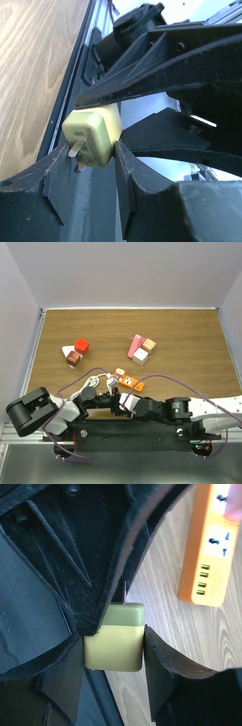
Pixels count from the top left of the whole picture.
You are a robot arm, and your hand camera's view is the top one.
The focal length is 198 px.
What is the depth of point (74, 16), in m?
0.42
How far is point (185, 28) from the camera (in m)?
0.11
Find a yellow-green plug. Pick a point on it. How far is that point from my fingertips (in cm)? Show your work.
Where the fingertips would meet: pixel (93, 145), depth ≈ 14.9 cm
Yellow-green plug: pixel (92, 135), depth ≈ 12.6 cm
Ahead = object depth - fingertip depth = 12.6 - 14.9 = -2.3 cm
Right of the fingertips ≈ 0.0 cm
Down from the fingertips ≈ -0.9 cm
Distance = sqrt(ahead^2 + right^2 + down^2) = sqrt((-2.3)^2 + 0.0^2 + (-0.9)^2) = 2.5 cm
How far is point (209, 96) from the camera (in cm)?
12.8
